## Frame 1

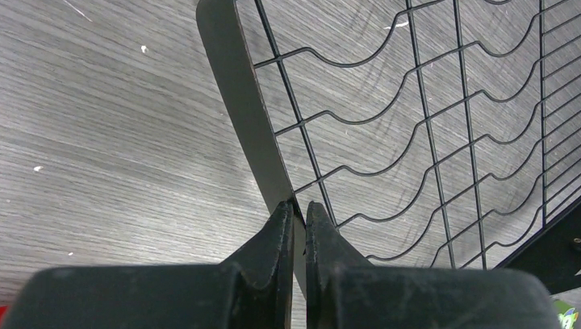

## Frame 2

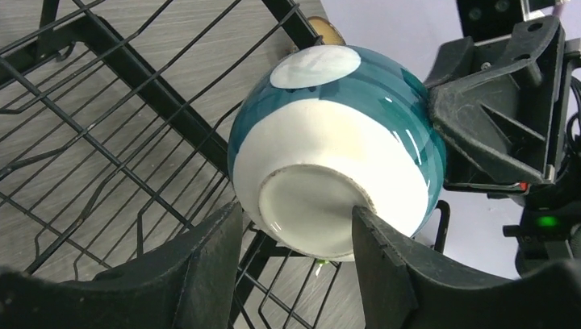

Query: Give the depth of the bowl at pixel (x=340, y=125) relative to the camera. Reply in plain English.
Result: About 13.3 cm from the camera.
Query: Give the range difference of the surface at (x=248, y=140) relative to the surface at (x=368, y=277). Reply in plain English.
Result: Just about 3.8 cm.
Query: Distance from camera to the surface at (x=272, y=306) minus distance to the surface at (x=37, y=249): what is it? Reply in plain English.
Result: Estimated 14.0 cm.
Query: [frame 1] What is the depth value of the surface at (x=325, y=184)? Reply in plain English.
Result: Around 23.3 cm.
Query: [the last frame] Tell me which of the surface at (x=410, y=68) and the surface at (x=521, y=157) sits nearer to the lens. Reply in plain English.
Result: The surface at (x=521, y=157) is closer to the camera.
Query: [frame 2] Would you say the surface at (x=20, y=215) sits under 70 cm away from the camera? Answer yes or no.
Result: Yes.
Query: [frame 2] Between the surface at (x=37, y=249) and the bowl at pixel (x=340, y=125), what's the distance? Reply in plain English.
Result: It comes to 29.9 cm.
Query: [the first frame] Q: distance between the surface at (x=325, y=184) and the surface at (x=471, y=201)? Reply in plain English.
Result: approx 16.0 cm
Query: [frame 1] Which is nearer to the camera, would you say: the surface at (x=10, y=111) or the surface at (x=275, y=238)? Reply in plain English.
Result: the surface at (x=275, y=238)
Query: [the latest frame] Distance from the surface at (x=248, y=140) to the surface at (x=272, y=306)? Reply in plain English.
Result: It comes to 34.7 cm.
